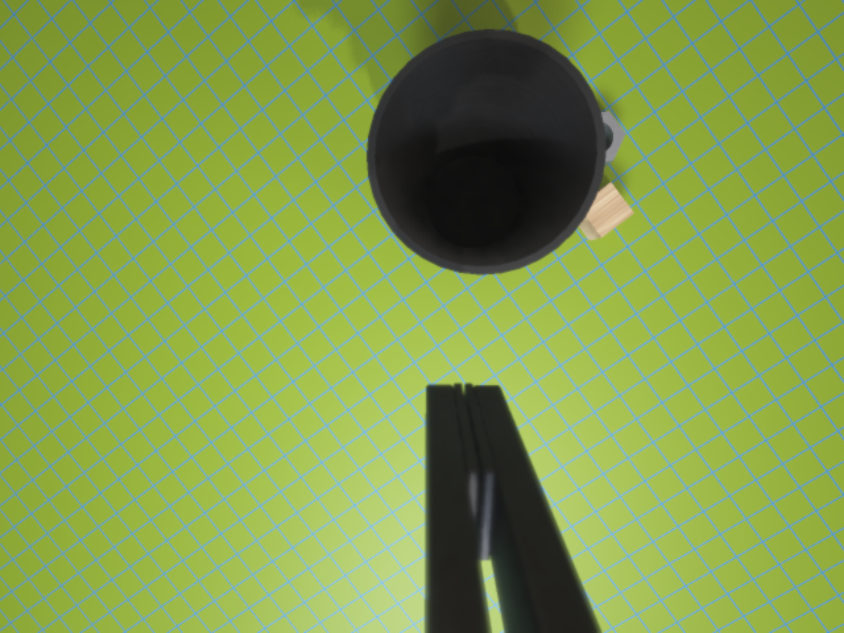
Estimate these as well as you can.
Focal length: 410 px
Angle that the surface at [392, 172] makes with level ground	82°
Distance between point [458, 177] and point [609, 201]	83 mm
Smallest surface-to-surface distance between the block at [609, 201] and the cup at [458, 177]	24 mm
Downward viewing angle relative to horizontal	83°
